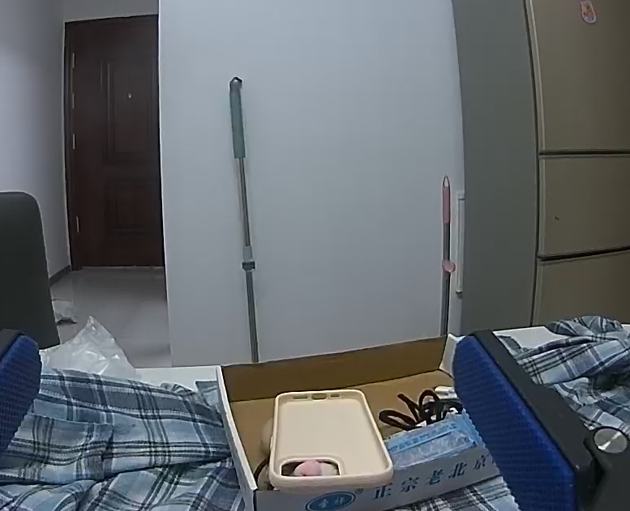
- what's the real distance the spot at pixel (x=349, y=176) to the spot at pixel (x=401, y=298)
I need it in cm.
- 43.4 cm
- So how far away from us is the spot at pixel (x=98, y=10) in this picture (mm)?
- Its depth is about 3578 mm.
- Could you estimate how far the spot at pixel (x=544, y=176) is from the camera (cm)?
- 109.8 cm, roughly.
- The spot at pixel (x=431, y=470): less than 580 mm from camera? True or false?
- true
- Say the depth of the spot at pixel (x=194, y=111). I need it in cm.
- It's 141.0 cm away.
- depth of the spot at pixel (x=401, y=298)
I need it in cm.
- The camera is 161.3 cm from the spot at pixel (x=401, y=298).
